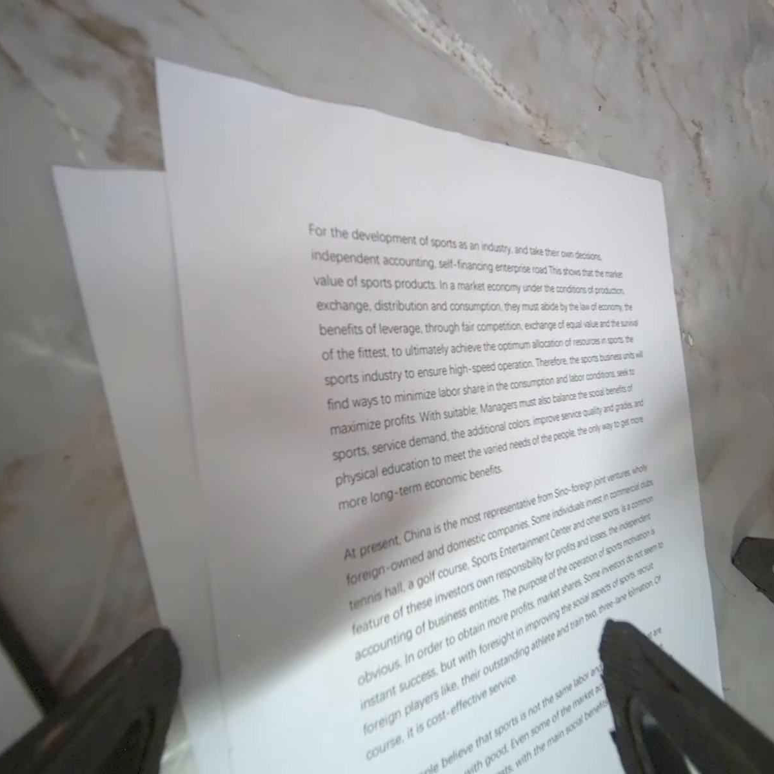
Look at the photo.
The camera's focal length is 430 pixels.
- in-plane offset from the gripper's centerline to the page at pixel (x=440, y=388): right: 0.019 m / up: 0.032 m
- fingers to the page at pixel (x=440, y=388) forward along the approach axis: 0.061 m
